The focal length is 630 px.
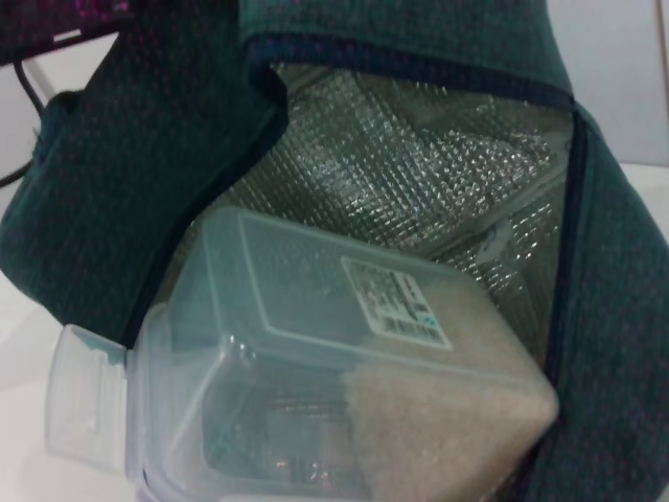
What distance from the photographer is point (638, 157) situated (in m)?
0.341

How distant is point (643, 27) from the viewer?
297 mm

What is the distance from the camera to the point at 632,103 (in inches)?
12.71
